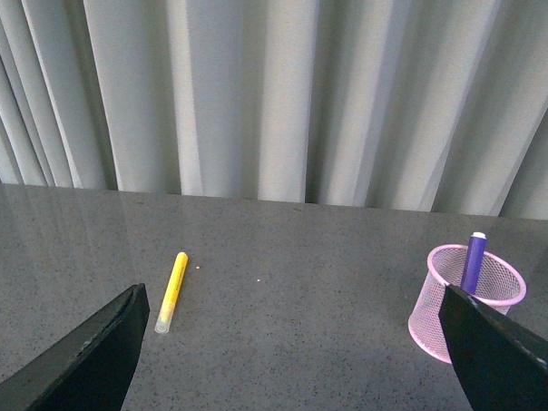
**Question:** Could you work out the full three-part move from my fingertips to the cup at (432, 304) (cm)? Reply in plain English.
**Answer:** 17.2 cm right, 18.9 cm down and 20.2 cm forward from the fingertips.

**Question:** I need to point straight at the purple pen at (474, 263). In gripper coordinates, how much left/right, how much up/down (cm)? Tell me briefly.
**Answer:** It's 21.9 cm right and 15.5 cm down.

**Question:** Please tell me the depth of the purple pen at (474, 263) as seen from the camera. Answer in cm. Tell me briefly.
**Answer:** Its depth is about 37.5 cm.

